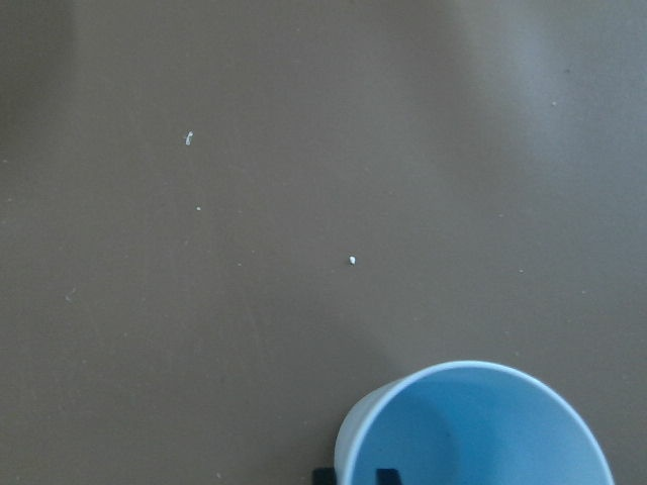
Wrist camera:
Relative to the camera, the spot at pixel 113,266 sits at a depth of 21 centimeters.
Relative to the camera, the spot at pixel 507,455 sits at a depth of 19 centimeters.
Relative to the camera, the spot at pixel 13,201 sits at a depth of 22 centimeters.
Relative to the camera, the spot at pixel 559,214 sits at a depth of 23 centimeters.
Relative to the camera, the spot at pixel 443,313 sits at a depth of 22 centimeters.
